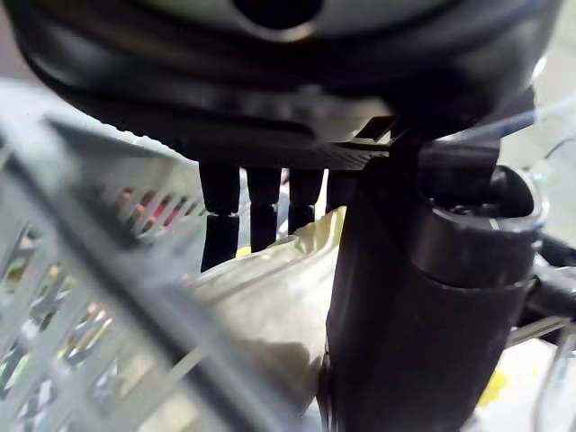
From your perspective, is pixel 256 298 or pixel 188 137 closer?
pixel 188 137

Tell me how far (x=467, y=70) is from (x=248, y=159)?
0.069m

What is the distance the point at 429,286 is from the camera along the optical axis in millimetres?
46

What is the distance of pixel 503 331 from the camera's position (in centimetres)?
5.0

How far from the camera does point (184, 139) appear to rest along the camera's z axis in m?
0.068

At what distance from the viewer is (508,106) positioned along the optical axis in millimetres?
47

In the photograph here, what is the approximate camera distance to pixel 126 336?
94 millimetres

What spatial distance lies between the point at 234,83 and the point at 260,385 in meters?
0.085

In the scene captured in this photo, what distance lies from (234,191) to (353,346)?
9.6 centimetres

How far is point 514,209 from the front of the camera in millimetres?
49

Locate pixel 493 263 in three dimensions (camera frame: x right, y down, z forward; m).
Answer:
(0.032, 0.005, 0.043)

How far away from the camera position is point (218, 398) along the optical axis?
0.086 metres

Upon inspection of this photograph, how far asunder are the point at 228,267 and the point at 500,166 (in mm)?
89

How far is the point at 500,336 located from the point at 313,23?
61mm

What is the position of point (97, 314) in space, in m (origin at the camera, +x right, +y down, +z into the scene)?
(-0.072, 0.029, 0.097)

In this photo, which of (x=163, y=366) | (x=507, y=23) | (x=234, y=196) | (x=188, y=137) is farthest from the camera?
(x=234, y=196)

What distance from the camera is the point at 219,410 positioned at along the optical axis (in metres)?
0.085

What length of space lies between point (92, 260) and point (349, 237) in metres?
0.097

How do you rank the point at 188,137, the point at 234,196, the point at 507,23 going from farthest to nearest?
the point at 234,196, the point at 188,137, the point at 507,23

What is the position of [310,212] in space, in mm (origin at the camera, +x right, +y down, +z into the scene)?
(7, -11, 147)

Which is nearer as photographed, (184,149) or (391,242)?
(391,242)

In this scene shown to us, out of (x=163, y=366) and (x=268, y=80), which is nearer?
(x=268, y=80)

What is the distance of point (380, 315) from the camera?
0.177ft
